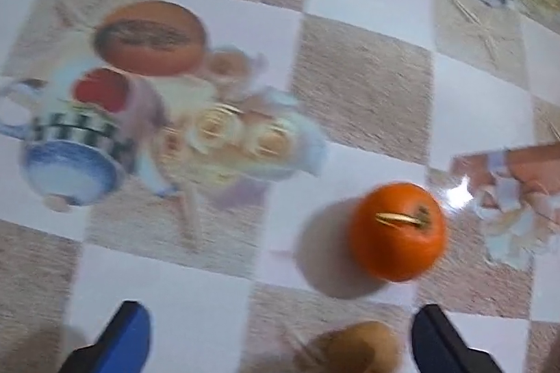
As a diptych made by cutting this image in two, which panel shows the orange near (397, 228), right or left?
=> right
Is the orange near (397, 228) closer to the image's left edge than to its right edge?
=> no
